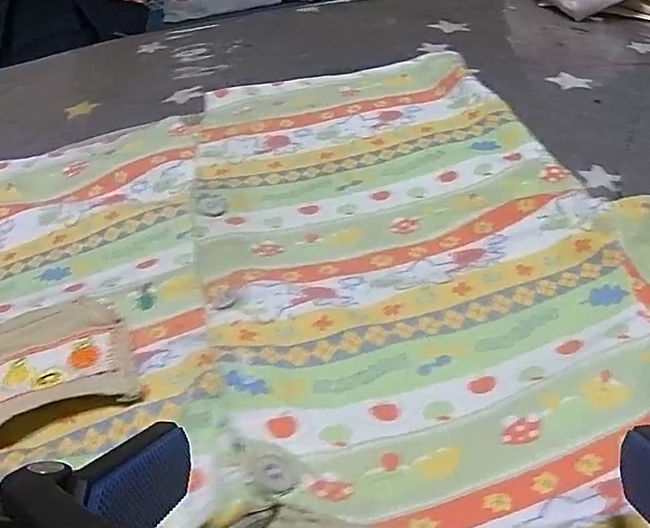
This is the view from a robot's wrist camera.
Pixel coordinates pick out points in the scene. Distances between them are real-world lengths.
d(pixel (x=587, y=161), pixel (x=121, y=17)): 119.8 cm.
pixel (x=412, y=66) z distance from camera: 40.7 cm.
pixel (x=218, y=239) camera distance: 30.0 cm.
